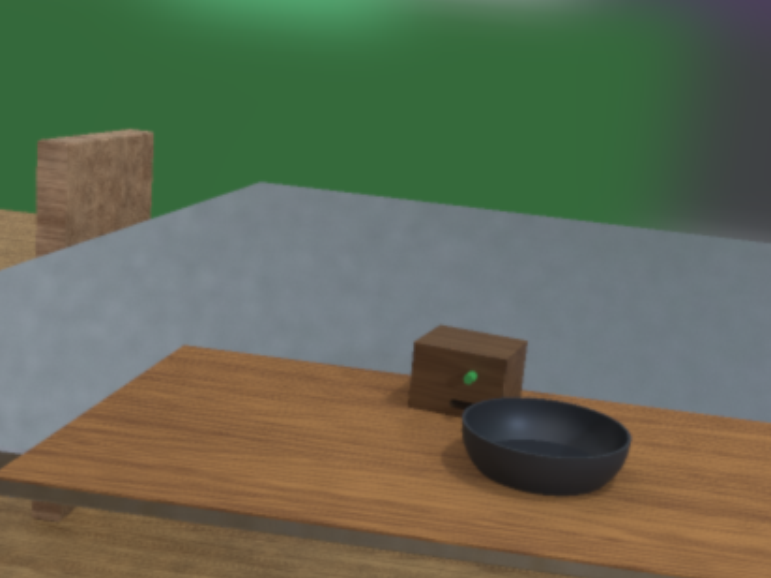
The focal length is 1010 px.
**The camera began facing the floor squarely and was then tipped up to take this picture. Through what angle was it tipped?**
about 77°

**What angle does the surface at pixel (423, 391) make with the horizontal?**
about 90°

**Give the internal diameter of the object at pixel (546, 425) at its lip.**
about 9.3 cm

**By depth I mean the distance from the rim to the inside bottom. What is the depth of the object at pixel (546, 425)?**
about 2.4 cm

